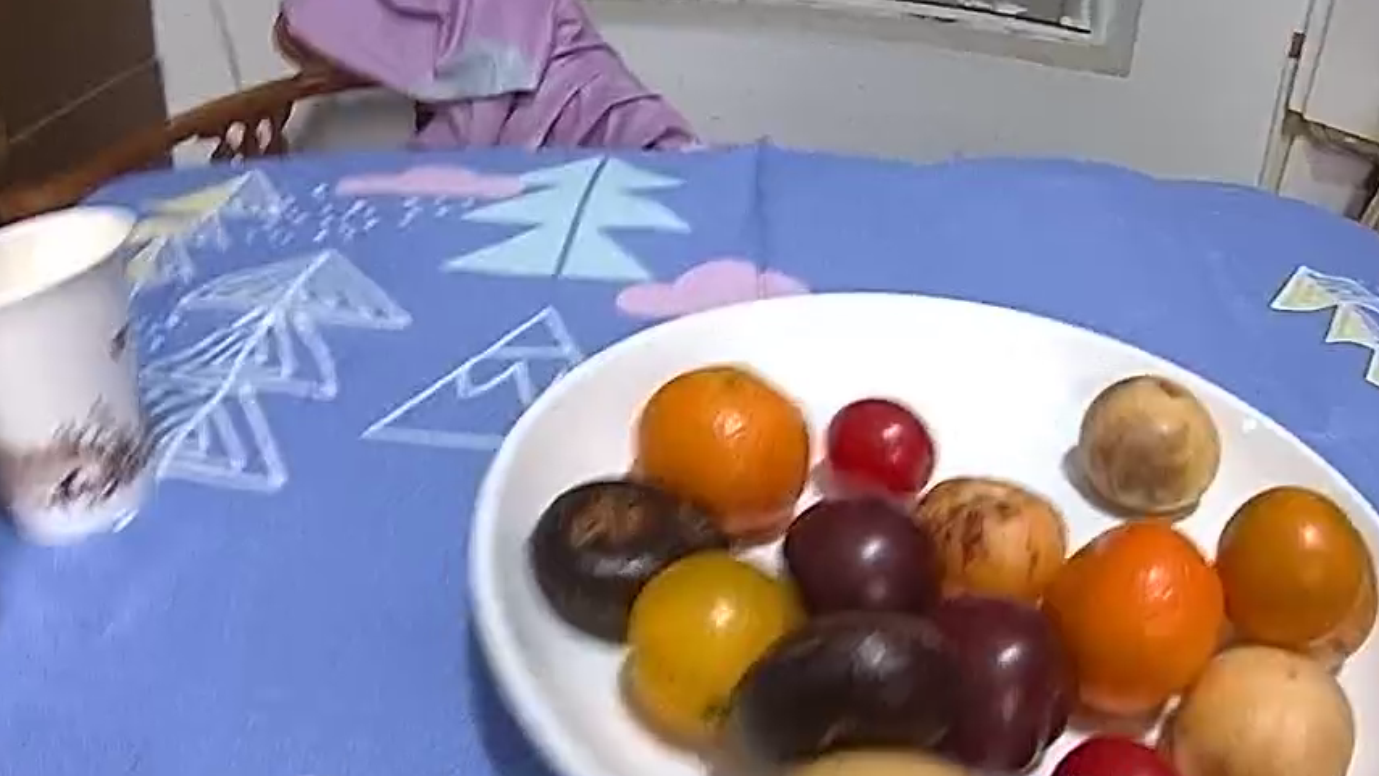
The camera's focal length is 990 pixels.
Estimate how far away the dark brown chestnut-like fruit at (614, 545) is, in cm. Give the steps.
Physical size ≈ 3.9 cm
Endpoints: (551, 604), (671, 493)
Size in pixels = √((671 − 551)² + (604 − 493)²) = 163 px
Depth = focal length × physical size ÷ size in pixels = 990 × 3.9 ÷ 163 = 23.7 cm
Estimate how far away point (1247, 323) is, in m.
0.433
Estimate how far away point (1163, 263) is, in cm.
47.1
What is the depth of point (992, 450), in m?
0.311
